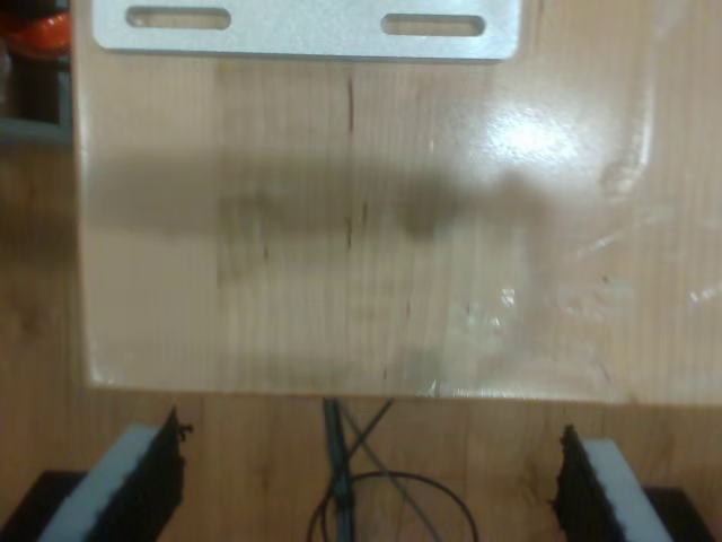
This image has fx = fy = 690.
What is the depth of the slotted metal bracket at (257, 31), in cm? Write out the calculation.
True span ≈ 12.9 cm
Edge pixels: (93, 31), (519, 31)
Span in the image = 519 - 93 = 426 px
Depth = focal length * true span / span in the image = 690 * 12.9 / 426 = 20.9 cm
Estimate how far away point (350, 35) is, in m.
0.210
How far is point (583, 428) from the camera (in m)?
1.066
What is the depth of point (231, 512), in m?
1.082
